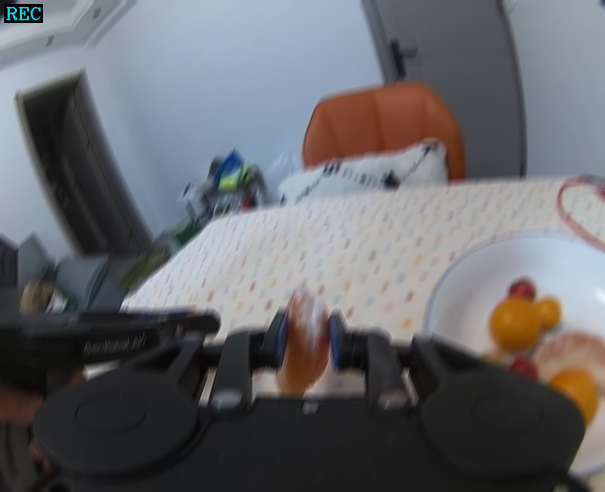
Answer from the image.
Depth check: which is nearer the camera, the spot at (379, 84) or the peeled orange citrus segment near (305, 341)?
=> the peeled orange citrus segment near (305, 341)
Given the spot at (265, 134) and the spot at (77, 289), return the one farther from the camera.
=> the spot at (265, 134)
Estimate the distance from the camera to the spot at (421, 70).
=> roughly 1.32 m
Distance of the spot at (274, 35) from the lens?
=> roughly 1.41 m
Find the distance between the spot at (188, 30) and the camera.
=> roughly 1.46 m
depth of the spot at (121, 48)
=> roughly 1.60 m
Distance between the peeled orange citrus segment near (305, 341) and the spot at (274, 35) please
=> roughly 1.92 m
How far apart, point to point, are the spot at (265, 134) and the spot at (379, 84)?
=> roughly 0.85 m
